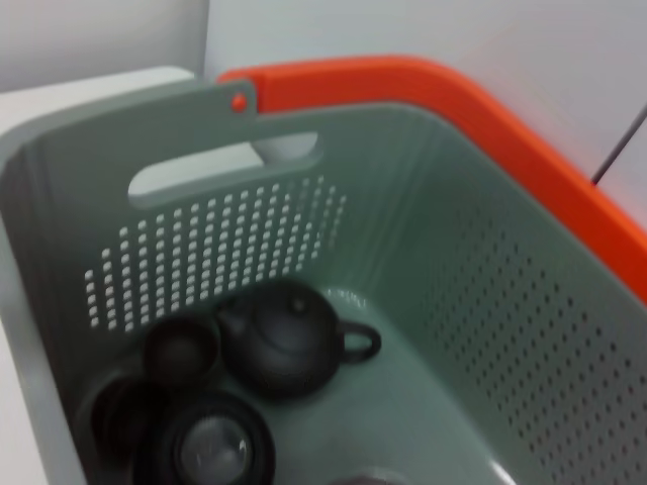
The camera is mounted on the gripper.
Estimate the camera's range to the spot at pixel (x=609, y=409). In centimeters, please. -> In camera coordinates, the spot at pixel (x=609, y=409) has a depth of 33.0 centimeters.
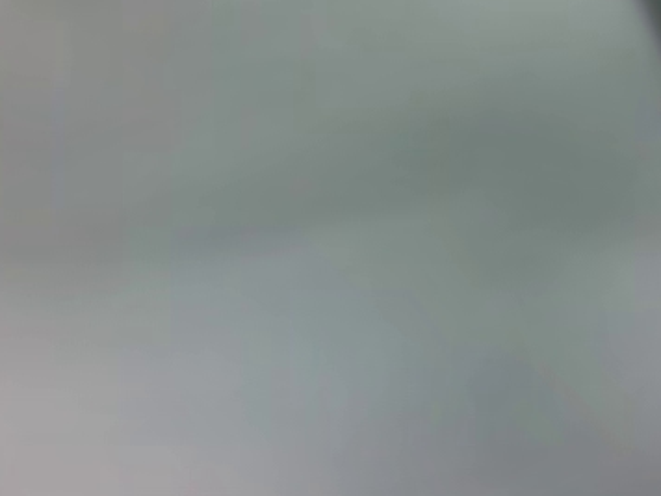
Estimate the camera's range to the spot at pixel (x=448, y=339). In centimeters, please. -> In camera coordinates, the spot at pixel (x=448, y=339) has a depth of 24.7 centimeters.
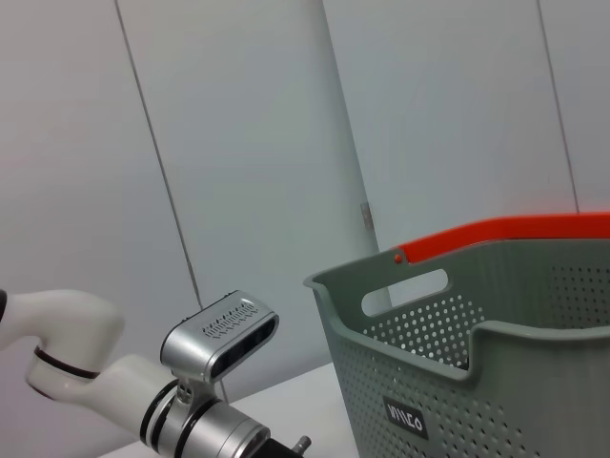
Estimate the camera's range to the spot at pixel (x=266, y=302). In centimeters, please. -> In camera coordinates, the spot at pixel (x=266, y=302) has a depth of 89.4 centimeters.
